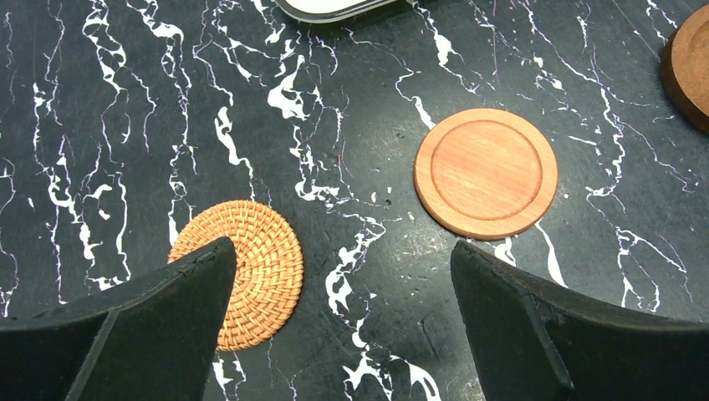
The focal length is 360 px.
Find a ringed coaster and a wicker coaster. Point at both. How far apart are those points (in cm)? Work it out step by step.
Ringed coaster: pixel (486, 170), depth ≈ 23.3 cm
Wicker coaster: pixel (242, 220), depth ≈ 24.8 cm
Offset in the image plane ≈ 16.5 cm
Depth offset = 24.8 − 23.3 = 1.5 cm
Total distance = √(offset in the image plane² + depth offset²) = √(16.5² + 1.5²) = 16.6 cm
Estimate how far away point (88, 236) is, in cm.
26.9
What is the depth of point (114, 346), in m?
0.072
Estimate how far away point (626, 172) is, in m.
0.226
